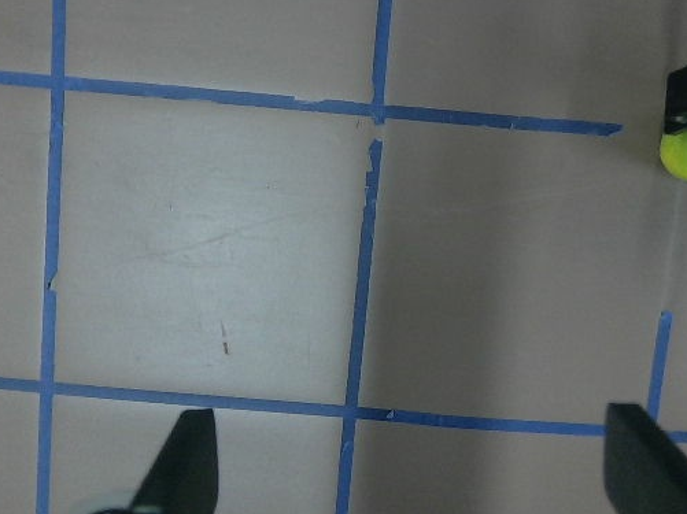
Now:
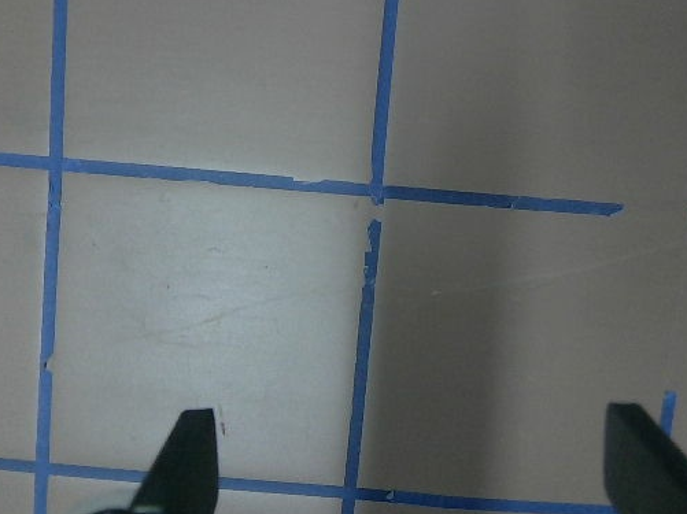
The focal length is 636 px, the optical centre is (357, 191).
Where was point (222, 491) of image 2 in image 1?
[223, 411]
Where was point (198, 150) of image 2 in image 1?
[199, 68]
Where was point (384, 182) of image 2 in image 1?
[385, 102]
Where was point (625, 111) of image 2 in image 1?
[626, 31]
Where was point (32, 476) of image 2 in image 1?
[36, 395]
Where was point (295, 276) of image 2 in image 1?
[296, 196]
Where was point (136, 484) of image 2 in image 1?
[139, 403]
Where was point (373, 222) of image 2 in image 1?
[374, 142]
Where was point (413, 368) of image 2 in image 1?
[413, 288]
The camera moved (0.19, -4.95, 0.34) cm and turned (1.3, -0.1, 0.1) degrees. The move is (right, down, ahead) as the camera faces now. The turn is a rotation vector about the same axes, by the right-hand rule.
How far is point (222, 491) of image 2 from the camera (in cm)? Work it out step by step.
Same point in image 1: (223, 411)
Lens distortion: small
Corrected for the turn = (223, 411) rotated by (-1.3, 0.1, -0.1) degrees = (223, 427)
Shift in y = 427 - 491 = -64 px
Pixels from centre = 427 - 191 = 236 px
Depth = (focal length * move down - pixels from centre * move ahead) / shift = (636 * (-4.95) - 236 * 0.34) / (-64) = (-3148.2 - 80.24) / (-64) = -3228.44 / (-64) = 50.4 cm
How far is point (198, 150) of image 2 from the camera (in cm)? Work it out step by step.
Same point in image 1: (199, 68)
Lens distortion: small
Corrected for the turn = (199, 68) rotated by (-1.3, 0.1, -0.1) degrees = (201, 83)
Shift in y = 83 - 150 = -67 px
Pixels from centre = 83 - 191 = -108 px
Depth = (focal length * move down - pixels from centre * move ahead) / shift = (636 * (-4.95) - (-108) * 0.34) / (-67) = (-3148.2 - (-36.72)) / (-67) = -3111.48 / (-67) = 46.4 cm
